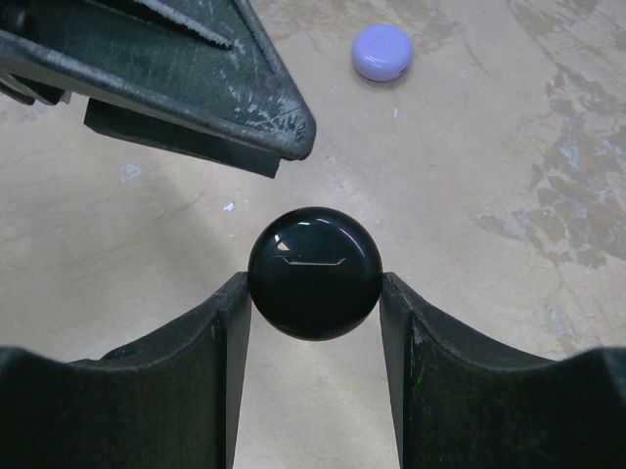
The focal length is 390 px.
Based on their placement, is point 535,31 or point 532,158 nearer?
point 532,158

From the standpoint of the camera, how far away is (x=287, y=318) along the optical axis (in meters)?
0.14

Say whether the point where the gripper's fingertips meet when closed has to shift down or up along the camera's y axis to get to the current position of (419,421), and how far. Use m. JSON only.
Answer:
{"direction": "down", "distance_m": 0.028}

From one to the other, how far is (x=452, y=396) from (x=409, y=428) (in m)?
0.04

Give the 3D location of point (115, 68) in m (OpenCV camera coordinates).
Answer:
(-0.051, -0.043, 0.095)

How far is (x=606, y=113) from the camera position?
1.005 ft

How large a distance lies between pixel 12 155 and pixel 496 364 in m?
0.37

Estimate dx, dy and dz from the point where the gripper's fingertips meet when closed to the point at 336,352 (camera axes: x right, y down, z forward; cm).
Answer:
(1.3, 5.8, 10.3)

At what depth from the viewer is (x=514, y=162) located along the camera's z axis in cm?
29.4

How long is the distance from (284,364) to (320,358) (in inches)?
0.95

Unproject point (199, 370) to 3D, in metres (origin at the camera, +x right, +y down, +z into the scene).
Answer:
(-0.026, 0.028, 0.083)

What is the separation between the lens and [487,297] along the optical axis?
26.2cm

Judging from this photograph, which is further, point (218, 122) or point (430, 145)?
point (430, 145)

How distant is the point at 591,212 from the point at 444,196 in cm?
10.8

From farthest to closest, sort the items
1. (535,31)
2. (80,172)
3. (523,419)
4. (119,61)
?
(535,31) → (80,172) → (119,61) → (523,419)

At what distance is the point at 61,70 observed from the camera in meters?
0.08

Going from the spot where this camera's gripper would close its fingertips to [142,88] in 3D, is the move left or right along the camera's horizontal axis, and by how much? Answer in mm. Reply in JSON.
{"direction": "left", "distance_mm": 42}

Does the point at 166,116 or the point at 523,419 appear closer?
the point at 523,419

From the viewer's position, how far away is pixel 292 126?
11.1 cm

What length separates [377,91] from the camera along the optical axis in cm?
31.5

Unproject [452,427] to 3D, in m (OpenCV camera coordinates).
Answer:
(0.024, 0.034, 0.068)

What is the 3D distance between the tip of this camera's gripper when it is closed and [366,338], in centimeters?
12.1

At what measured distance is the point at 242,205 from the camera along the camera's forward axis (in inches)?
11.24

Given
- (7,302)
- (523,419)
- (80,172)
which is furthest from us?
(80,172)

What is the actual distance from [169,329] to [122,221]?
225mm

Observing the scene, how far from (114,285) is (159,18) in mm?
221

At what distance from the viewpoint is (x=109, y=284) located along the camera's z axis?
0.27 metres
